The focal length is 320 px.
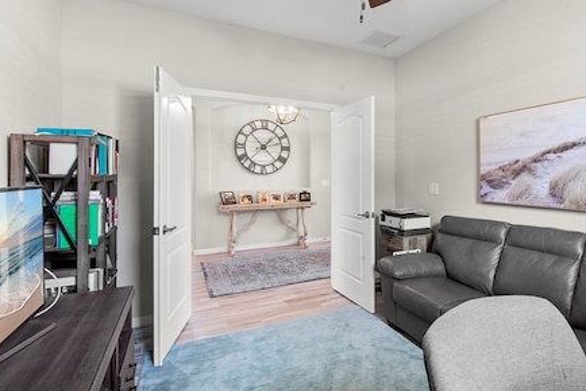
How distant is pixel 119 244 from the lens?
9.54 feet

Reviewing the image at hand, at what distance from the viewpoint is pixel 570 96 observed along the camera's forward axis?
194 cm

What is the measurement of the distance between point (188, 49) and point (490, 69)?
2.72 meters

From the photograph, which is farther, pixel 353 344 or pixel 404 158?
pixel 404 158

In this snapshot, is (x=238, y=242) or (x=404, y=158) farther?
(x=238, y=242)

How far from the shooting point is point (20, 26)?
198 centimetres

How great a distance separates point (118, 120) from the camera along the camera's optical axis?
9.45 ft

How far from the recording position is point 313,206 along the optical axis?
6323 mm

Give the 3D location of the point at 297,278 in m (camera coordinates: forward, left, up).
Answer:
(4.12, -0.11, -1.02)

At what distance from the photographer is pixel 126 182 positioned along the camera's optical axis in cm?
292

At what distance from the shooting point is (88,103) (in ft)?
9.21

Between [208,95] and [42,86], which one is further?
[208,95]

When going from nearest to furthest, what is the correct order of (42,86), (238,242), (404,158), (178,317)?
(42,86), (178,317), (404,158), (238,242)

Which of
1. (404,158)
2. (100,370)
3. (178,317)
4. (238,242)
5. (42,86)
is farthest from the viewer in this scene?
(238,242)

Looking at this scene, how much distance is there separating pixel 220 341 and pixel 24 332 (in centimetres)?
149

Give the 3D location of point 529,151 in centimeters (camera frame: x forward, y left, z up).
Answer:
(221, -185, 34)

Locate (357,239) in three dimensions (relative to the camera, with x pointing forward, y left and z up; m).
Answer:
(3.23, -0.69, -0.43)

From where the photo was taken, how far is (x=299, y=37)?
131 inches

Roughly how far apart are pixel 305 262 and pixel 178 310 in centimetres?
228

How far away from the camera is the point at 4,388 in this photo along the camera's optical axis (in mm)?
1080

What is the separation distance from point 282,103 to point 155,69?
4.27 feet

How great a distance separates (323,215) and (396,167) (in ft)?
9.07

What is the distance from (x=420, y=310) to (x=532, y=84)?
75.8 inches
